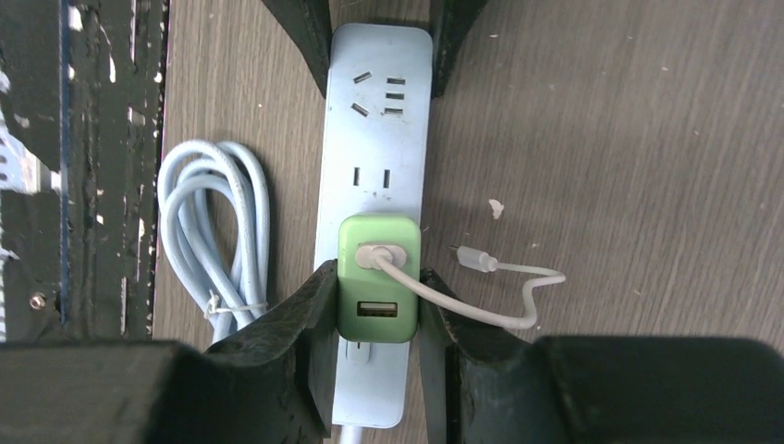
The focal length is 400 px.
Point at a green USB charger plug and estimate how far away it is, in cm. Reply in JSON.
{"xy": [376, 302], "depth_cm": 12.7}
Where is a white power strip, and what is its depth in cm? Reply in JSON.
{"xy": [379, 80], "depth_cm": 16.5}
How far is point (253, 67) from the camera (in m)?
0.212
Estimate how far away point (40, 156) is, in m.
0.240
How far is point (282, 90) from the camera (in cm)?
21.2
